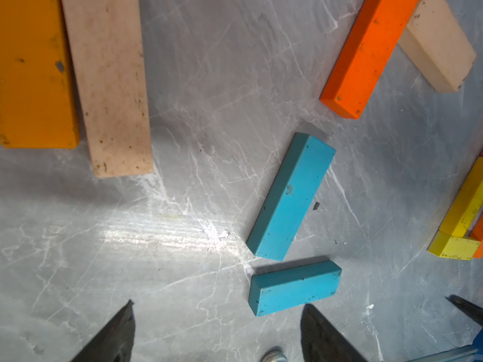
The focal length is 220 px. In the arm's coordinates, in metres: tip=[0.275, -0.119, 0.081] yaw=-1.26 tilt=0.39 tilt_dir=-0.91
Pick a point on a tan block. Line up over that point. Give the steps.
Tan block: at (112, 88)
Going straight down, the gripper lands at: (185, 237)
Offset right in the image ≈ -0.033 m
Offset up in the image ≈ 0.088 m
Image right, in the arm's axes = (cos(yaw), sin(yaw)) = (cos(-1.26), sin(-1.26)) = (0.306, -0.952)
Image up, in the arm's axes = (-sin(yaw), cos(yaw)) = (0.952, 0.306)
Move = offset right * image right + offset up * image up = -0.033 * (0.306, -0.952) + 0.088 * (0.952, 0.306) = (0.074, 0.058) m
Goal = tip + move = (0.275, -0.119) + (0.074, 0.058) = (0.349, -0.061) m
Distance to move = sqrt(0.074^2 + 0.058^2) = 0.094 m
Lined up already (within 0.02 m)? 0.094 >= 0.02, so no
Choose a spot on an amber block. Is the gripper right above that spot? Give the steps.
Amber block: at (24, 71)
Going straight down, the gripper lands at: (185, 237)
Offset right in the image ≈ -0.064 m
Offset up in the image ≈ 0.094 m
Image right, in the arm's axes = (cos(yaw), sin(yaw)) = (cos(-1.26), sin(-1.26)) = (0.306, -0.952)
Image up, in the arm's axes = (-sin(yaw), cos(yaw)) = (0.952, 0.306)
Move = offset right * image right + offset up * image up = -0.064 * (0.306, -0.952) + 0.094 * (0.952, 0.306) = (0.070, 0.090) m
Goal = tip + move = (0.275, -0.119) + (0.070, 0.090) = (0.345, -0.029) m
Distance to move = sqrt(0.070^2 + 0.090^2) = 0.114 m
Lined up (within 0.02 m)? 0.114 >= 0.02, so no
